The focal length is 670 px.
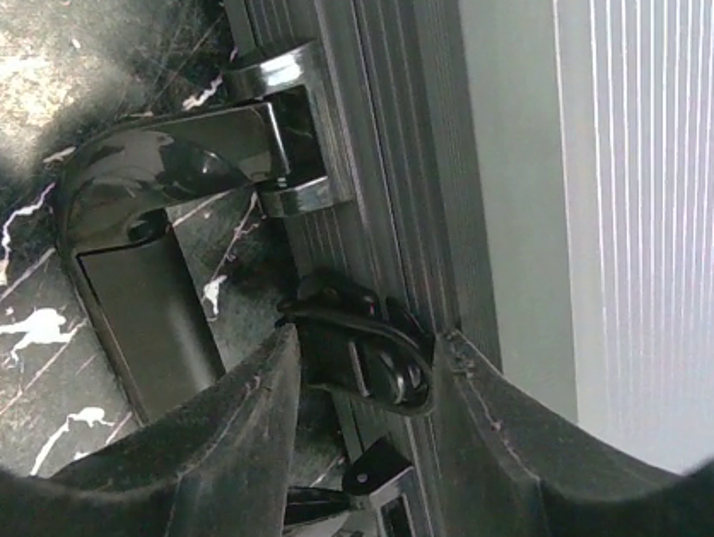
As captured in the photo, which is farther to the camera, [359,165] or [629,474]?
[359,165]

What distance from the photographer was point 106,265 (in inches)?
6.13

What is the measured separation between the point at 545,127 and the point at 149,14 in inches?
4.12

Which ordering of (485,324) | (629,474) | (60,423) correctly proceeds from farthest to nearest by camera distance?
(60,423) → (485,324) → (629,474)

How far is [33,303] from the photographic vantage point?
16.6 centimetres

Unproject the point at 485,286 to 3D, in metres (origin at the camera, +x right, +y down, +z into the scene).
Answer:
(0.025, 0.003, 0.131)

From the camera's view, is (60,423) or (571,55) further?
(60,423)

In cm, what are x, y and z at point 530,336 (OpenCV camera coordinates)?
(3.5, 1.4, 13.6)

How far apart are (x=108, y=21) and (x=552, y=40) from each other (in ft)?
0.350

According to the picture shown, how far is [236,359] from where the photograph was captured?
0.683ft

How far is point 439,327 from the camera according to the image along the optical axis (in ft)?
0.493

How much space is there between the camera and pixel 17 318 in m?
0.165

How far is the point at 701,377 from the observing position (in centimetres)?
18.7

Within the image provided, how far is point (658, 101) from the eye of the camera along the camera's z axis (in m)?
0.134

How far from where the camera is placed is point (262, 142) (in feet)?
0.471

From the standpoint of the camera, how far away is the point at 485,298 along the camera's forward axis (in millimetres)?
133

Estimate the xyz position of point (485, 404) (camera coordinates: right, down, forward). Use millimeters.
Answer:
(19, 20, 99)

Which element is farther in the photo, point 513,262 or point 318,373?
point 318,373

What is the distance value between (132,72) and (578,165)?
0.110m

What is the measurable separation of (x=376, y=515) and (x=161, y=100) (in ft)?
0.430

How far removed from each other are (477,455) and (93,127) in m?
0.124

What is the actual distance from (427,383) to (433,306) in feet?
0.068

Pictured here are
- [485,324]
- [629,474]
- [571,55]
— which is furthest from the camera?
[485,324]
